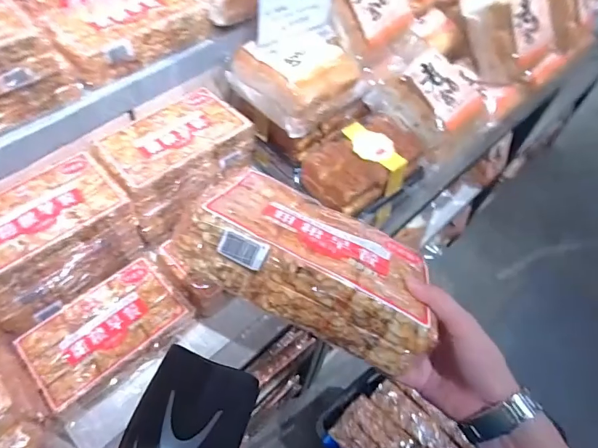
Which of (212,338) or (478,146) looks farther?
(478,146)

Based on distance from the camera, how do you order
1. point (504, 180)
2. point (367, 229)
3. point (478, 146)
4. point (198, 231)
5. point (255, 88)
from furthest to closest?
point (504, 180) → point (478, 146) → point (255, 88) → point (367, 229) → point (198, 231)

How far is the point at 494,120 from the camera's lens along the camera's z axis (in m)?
0.916

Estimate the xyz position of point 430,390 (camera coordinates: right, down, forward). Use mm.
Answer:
(119, 151, 396)

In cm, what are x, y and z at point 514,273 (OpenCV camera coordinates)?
(83.7, 19.5, 172.8)

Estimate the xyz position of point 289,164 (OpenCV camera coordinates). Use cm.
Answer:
(-1.9, -11.4, 81.2)

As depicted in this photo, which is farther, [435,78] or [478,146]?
[478,146]

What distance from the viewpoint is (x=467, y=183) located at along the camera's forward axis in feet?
4.189

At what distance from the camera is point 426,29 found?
88.4 cm

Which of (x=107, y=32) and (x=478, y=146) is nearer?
(x=107, y=32)

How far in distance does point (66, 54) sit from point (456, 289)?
1.595 m

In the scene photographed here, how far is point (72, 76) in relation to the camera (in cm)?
62.1

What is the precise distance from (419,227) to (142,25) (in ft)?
2.472

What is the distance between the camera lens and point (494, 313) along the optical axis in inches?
66.07

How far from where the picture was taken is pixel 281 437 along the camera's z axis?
4.420 feet

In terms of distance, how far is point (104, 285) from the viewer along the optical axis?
656 millimetres

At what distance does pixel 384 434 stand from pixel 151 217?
65.0cm

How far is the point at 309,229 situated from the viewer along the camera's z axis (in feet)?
1.344

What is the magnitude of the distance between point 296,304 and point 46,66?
484 millimetres

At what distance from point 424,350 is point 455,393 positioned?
51 mm

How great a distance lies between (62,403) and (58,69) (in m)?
0.459

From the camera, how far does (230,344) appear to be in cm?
68.2

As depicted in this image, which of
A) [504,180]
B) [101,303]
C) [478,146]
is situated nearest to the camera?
[101,303]
